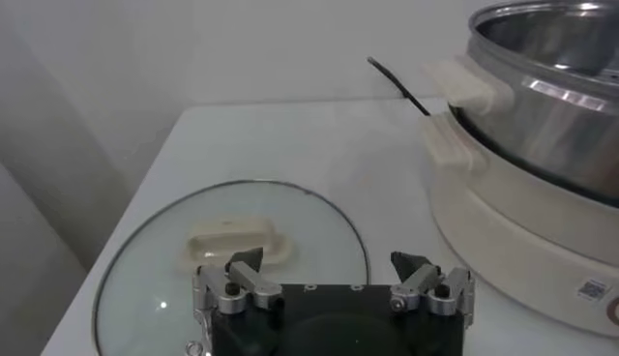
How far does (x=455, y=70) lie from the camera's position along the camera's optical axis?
0.848ft

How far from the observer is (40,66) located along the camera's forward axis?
0.562 metres

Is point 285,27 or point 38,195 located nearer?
point 285,27

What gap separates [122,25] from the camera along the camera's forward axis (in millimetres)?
531

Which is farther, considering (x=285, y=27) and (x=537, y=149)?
(x=285, y=27)

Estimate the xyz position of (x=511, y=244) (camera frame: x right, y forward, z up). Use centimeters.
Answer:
(17.5, 27.7, -5.7)

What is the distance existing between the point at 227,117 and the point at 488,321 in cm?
50.5

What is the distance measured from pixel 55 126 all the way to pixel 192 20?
1.197ft

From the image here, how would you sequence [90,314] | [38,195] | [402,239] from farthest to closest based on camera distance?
[38,195] → [402,239] → [90,314]

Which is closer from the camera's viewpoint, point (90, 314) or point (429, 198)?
point (90, 314)

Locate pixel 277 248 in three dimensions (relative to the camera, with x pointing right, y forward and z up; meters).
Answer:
(-0.034, 0.322, -0.069)

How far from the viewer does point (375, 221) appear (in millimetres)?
392

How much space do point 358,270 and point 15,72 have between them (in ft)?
2.249

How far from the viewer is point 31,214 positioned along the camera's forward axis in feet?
1.871

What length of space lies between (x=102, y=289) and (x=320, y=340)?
29.0 cm

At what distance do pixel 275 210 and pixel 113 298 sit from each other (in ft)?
0.630

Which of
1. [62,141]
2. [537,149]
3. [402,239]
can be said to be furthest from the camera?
[62,141]

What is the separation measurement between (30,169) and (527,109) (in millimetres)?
899

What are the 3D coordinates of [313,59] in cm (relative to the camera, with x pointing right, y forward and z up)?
(0.5, 58.7, 22.1)

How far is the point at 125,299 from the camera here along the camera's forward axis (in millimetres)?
308

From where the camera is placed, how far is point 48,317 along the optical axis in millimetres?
594

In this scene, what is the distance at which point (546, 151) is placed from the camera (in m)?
0.222

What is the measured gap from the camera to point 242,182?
0.445m
